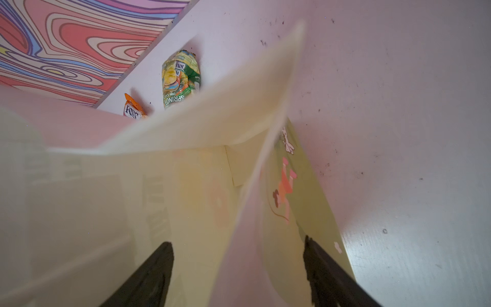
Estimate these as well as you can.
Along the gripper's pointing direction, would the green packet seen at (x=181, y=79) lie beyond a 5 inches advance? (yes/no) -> yes
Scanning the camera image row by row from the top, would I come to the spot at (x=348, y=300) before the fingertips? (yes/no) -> no
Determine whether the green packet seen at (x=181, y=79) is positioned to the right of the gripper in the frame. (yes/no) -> no
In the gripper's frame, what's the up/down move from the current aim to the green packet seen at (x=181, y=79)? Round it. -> up by 2 inches
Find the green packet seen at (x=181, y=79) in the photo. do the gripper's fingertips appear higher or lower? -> lower
